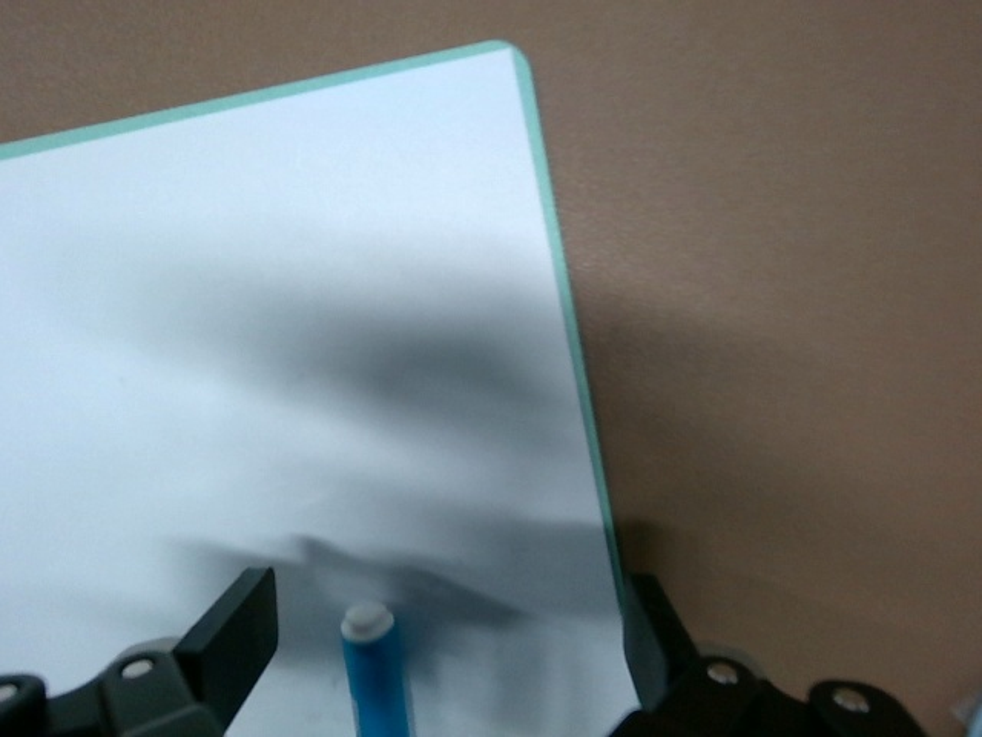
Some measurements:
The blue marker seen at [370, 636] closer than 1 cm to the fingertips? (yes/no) No
